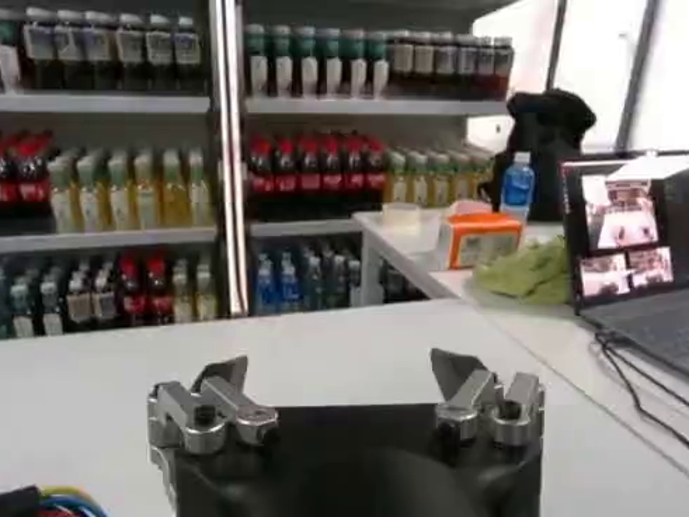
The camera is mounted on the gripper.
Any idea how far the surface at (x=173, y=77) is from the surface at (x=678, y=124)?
It's about 2.39 metres.
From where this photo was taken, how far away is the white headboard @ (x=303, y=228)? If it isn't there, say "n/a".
n/a
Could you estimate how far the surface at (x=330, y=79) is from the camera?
1.36 metres or so.
